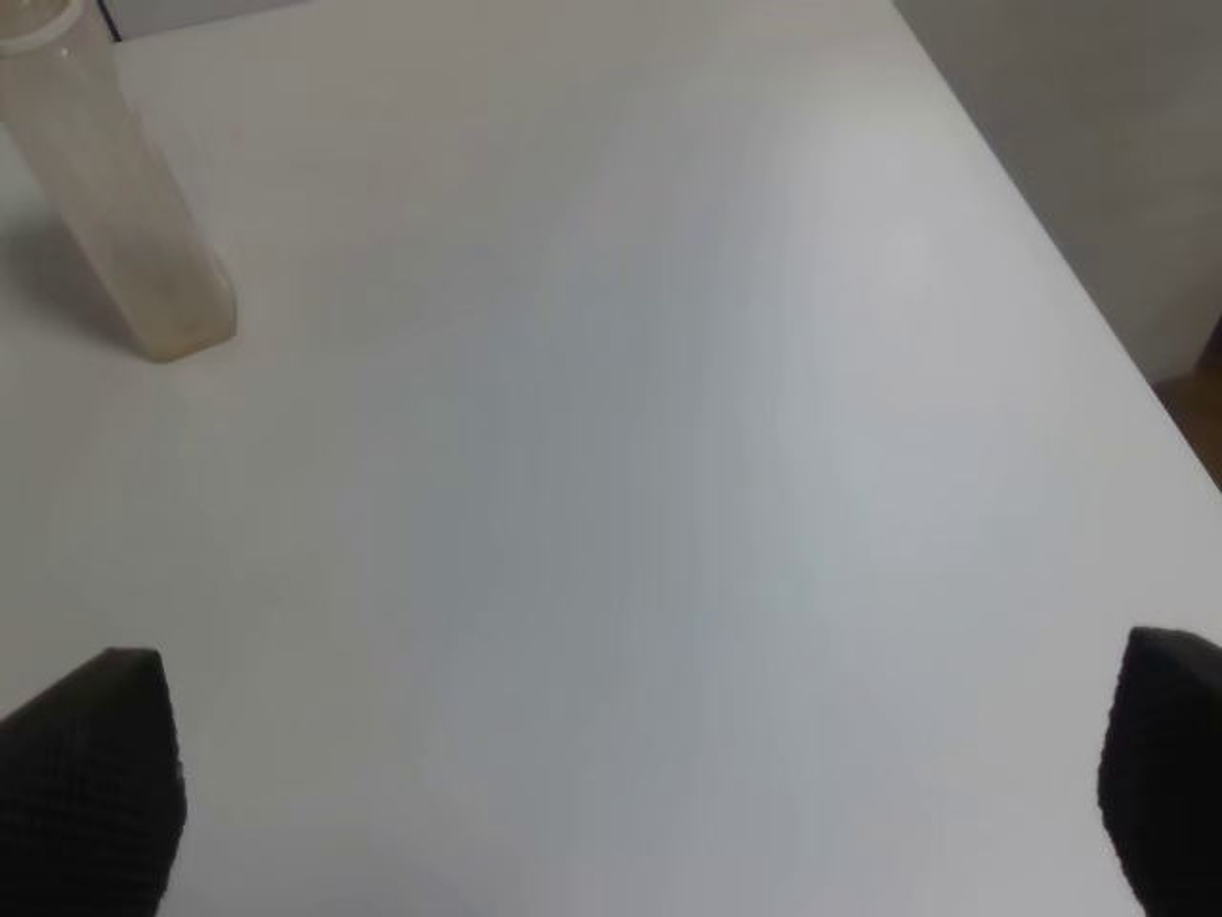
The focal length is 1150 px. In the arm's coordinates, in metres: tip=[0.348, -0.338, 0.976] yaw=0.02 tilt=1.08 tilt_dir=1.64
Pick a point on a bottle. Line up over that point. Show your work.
Bottle: pixel (115, 213)
Spot straight below the gripper: below the image
Gap right in the image: about -0.200 m
Gap up in the image: about 0.297 m
Image right, in the arm's axes = (cos(yaw), sin(yaw)) = (cos(0.02), sin(0.02)) = (1.000, 0.020)
Image up, in the arm's axes = (-sin(yaw), cos(yaw)) = (-0.020, 1.000)
Move = gap right * image right + gap up * image up = -0.200 * (1.000, 0.020) + 0.297 * (-0.020, 1.000) = (-0.206, 0.293) m
New position = tip + move = (0.348, -0.338) + (-0.206, 0.293) = (0.142, -0.045) m
Distance to move = sqrt((-0.206)^2 + 0.293^2) = 0.358 m
Already lined up (within 0.02 m)? 0.358 >= 0.02, so no
